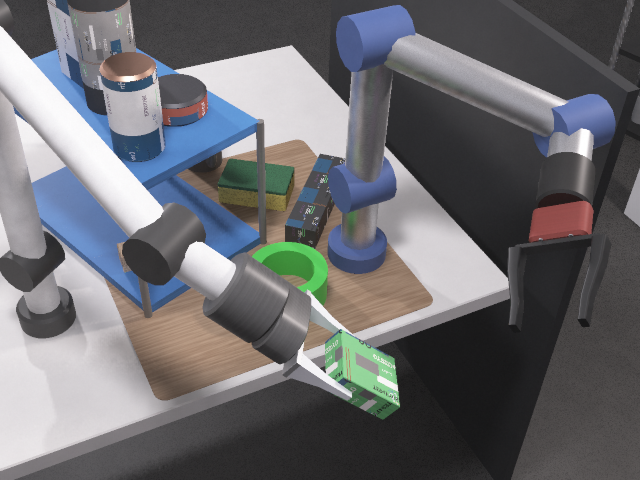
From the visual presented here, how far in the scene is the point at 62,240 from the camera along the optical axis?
1.234m

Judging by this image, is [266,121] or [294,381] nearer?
[266,121]

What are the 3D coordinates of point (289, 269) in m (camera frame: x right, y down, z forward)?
(-0.044, 0.043, 1.190)

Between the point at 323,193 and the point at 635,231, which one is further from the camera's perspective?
the point at 635,231

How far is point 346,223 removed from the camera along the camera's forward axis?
1167 mm

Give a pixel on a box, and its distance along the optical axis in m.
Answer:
(312, 204), 1.261 m

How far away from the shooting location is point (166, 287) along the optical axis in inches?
45.31

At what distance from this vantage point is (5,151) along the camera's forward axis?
35.70 inches

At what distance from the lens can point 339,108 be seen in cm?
153.7

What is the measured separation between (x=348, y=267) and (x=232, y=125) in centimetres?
26.8

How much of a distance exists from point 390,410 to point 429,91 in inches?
29.27

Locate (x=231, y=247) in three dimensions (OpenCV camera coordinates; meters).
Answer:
(-0.132, 0.011, 1.217)

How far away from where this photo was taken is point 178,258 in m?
0.772

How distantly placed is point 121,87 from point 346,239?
39.9 centimetres

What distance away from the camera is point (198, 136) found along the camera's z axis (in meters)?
1.072

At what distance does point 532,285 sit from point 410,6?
526mm

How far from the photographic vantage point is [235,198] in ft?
4.275

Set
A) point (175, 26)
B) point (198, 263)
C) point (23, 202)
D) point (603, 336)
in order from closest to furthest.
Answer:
point (198, 263) → point (23, 202) → point (603, 336) → point (175, 26)
